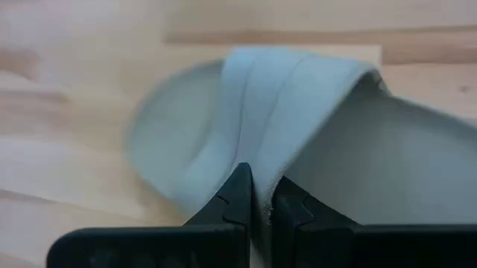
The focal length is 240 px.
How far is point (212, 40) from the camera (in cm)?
18.4
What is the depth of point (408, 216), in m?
0.131
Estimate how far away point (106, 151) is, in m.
0.188
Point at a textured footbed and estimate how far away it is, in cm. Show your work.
Location: (363, 137)
Opposite edges: (140, 174), (452, 118)
Size in the image = sqrt((452 - 140)^2 + (174 - 118)^2) = 317 px
Actual size ≈ 19.9 cm
Distance from the camera = focal length * actual size / size in the image = 240 * 19.9 / 317 = 15.1 cm
